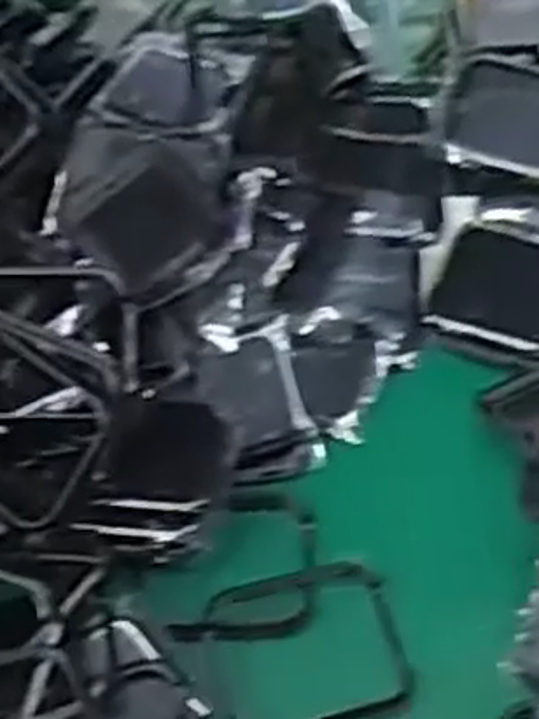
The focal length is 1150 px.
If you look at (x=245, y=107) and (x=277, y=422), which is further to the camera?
(x=245, y=107)

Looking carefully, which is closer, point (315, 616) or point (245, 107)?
point (315, 616)

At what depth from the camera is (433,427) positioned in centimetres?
29.4

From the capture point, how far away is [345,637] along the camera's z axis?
262 millimetres

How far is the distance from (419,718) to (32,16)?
23.3 cm

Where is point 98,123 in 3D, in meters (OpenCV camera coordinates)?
(-0.044, -0.060, 0.308)

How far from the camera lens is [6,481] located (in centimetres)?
27.4

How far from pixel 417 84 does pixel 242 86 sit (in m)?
0.051

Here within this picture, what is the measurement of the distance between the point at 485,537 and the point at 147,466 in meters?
0.083

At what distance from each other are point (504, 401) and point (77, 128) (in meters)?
0.130

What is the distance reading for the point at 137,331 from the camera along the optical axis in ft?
0.901

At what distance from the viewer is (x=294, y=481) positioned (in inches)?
11.30

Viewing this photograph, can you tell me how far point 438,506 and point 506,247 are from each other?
0.074 metres

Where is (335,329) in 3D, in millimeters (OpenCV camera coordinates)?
(17, -7, 302)

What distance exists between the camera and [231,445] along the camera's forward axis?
0.917ft

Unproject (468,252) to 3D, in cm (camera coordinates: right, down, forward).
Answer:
(5.3, -2.8, 31.0)

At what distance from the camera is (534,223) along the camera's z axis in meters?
0.311

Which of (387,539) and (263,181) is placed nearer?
(387,539)

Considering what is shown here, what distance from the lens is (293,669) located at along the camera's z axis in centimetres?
25.6

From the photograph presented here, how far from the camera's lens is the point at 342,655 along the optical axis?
259 mm

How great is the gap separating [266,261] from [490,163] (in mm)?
77
